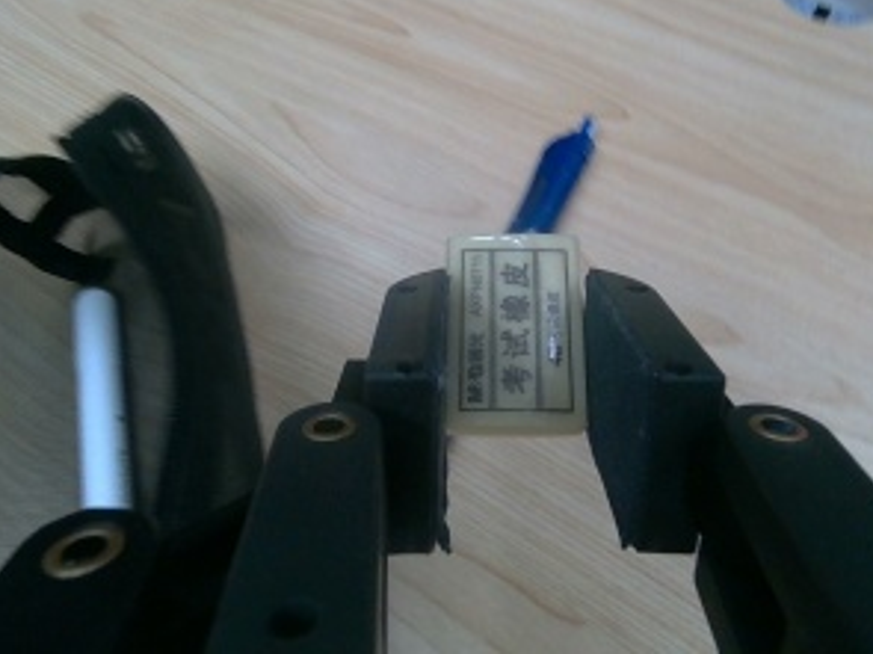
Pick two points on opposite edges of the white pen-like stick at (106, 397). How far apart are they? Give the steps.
Real span ≈ 1.4 cm
Opposite edges: (76, 399), (124, 397)
Span in pixels = √((124 - 76)² + (399 - 397)²) = 48 px
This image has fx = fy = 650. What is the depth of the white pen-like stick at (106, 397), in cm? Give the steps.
Depth = focal length · real span / span in pixels = 650 · 1.4 / 48 = 19.0 cm
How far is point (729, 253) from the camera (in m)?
0.21
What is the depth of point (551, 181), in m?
0.22
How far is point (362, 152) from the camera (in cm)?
24.1
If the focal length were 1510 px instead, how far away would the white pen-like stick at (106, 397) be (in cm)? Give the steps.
Depth = focal length · real span / span in pixels = 1510 · 1.4 / 48 = 44.0 cm
